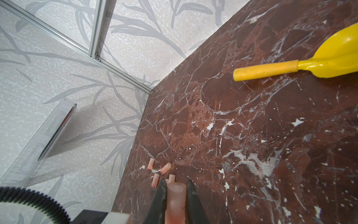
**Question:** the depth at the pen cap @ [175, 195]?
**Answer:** 7.4 cm

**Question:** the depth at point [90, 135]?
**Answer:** 65.4 cm

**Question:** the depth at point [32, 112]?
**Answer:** 53.9 cm

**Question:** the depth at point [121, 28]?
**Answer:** 58.4 cm

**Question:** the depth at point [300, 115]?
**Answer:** 18.9 cm

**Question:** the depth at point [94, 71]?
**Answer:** 74.3 cm

